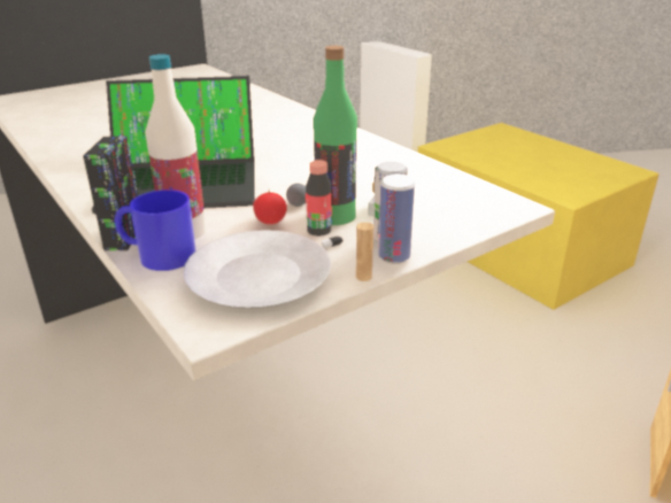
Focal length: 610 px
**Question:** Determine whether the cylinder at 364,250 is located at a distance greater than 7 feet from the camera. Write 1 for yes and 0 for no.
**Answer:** 0

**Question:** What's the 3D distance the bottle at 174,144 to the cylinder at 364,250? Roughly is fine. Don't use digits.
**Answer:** one foot

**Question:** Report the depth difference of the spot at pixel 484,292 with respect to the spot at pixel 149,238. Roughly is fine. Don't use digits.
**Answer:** five feet

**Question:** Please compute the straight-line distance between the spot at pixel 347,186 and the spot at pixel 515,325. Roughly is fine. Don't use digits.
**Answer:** four feet

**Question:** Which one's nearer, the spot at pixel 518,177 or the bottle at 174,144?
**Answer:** the bottle at 174,144

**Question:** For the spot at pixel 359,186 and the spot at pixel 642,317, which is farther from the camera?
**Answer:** the spot at pixel 642,317

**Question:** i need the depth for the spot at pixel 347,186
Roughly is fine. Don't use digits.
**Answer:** three feet

